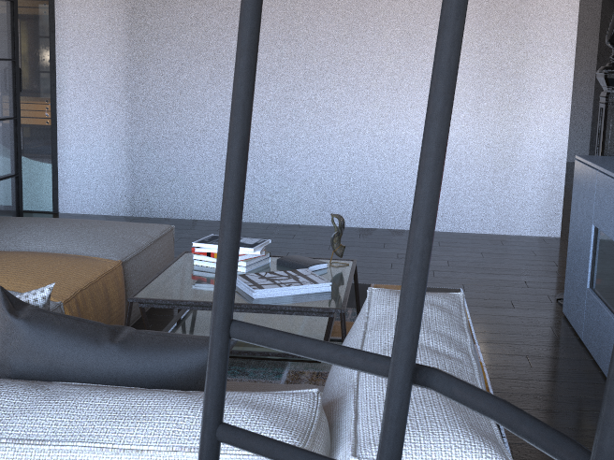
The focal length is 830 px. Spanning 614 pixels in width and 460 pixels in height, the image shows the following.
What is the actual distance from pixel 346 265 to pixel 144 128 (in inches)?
137

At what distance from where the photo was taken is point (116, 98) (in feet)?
21.3

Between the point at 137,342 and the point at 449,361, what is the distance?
618 mm

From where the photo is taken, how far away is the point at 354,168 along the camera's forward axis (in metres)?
6.40

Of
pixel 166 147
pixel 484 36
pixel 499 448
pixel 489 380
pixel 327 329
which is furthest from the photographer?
pixel 166 147

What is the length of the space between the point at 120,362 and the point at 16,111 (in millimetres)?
4361

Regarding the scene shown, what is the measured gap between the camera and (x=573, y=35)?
6024 millimetres

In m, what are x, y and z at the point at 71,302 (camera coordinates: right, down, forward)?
(-0.86, 0.26, 3.12)

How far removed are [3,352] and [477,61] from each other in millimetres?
5100

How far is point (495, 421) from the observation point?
36 centimetres

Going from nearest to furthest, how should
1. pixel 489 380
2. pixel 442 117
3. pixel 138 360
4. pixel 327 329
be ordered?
pixel 442 117 → pixel 138 360 → pixel 327 329 → pixel 489 380

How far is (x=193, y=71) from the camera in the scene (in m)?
6.39

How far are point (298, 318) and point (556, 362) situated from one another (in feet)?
3.76

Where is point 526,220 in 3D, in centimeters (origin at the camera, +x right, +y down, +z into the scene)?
(170, -8, 632)

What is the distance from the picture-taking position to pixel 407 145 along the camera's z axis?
6.31 metres

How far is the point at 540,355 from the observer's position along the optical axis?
3.65 m

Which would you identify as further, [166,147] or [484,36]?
[166,147]

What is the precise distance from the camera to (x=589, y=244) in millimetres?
3754

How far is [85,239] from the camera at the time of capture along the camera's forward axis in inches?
156

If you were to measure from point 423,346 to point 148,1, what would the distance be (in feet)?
17.1

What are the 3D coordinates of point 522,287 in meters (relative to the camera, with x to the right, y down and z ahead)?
(1.26, 0.34, 4.80)

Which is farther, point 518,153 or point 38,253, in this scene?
point 518,153

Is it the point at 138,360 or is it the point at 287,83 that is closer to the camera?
the point at 138,360
